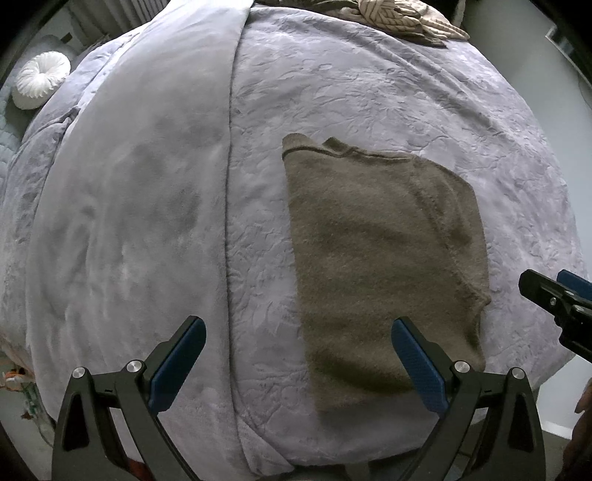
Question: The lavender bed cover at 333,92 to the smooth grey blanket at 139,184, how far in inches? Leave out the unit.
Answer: 11.3

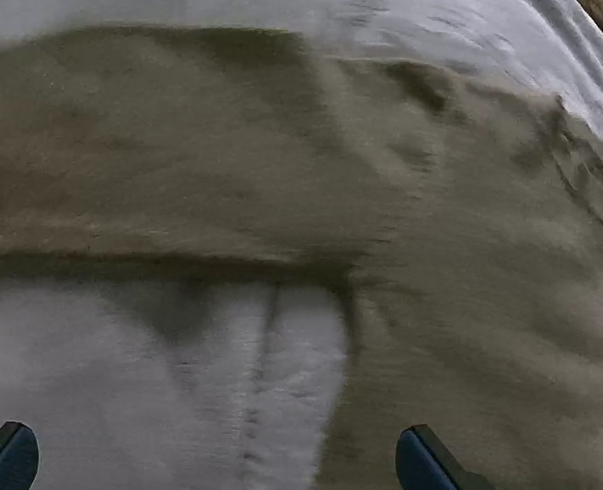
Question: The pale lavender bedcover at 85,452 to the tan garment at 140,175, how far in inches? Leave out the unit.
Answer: 5.1

